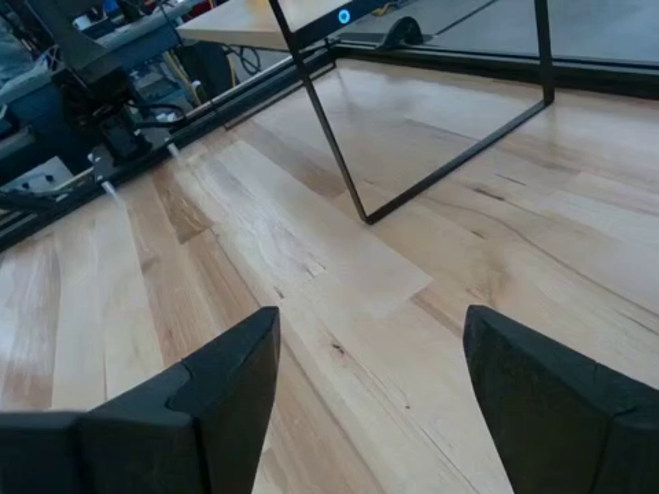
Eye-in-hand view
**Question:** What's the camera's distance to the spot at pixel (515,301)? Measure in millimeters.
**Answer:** Roughly 240 mm from the viewpoint.

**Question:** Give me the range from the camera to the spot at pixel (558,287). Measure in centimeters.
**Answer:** 23.7 cm.

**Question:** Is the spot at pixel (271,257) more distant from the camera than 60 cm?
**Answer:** no

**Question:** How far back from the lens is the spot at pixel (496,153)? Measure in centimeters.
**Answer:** I'd say 35.6 cm.

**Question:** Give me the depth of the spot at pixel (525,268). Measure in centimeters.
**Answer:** Maybe 25.5 cm.

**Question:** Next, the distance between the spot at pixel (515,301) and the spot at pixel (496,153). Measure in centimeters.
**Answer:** That's roughly 16.0 cm.

